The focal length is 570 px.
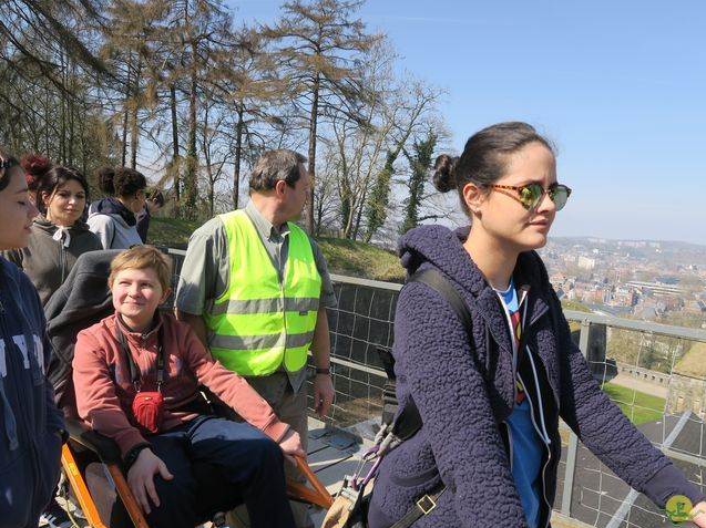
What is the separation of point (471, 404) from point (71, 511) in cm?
262

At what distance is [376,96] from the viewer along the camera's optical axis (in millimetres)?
26866

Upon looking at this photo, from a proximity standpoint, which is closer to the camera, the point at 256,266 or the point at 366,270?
the point at 256,266

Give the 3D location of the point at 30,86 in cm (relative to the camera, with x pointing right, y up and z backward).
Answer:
(-761, 418, -1346)

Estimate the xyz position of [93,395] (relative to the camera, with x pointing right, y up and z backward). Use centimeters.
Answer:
(-102, -52, -225)

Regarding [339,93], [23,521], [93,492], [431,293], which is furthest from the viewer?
[339,93]

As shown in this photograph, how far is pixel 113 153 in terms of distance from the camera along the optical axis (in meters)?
19.5

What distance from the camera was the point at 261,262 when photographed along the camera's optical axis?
104 inches

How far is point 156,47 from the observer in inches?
830

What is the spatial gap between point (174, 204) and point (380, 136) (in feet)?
37.9

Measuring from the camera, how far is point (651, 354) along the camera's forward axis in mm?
3279

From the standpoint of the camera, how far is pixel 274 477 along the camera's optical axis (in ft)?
7.38

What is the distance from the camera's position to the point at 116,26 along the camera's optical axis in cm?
1622

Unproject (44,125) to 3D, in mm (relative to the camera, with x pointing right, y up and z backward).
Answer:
(-7588, 3412, -14049)

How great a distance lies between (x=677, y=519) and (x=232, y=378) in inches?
68.3

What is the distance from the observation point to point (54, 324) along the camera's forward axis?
8.31 ft

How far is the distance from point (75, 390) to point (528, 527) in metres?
1.90

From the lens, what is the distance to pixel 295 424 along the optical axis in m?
2.86

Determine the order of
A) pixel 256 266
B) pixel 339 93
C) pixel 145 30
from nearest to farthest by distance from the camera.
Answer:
1. pixel 256 266
2. pixel 145 30
3. pixel 339 93

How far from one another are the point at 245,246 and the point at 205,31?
71.9 feet

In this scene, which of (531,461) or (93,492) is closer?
(531,461)

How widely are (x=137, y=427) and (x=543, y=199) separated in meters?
1.85

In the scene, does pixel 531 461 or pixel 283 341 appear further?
pixel 283 341
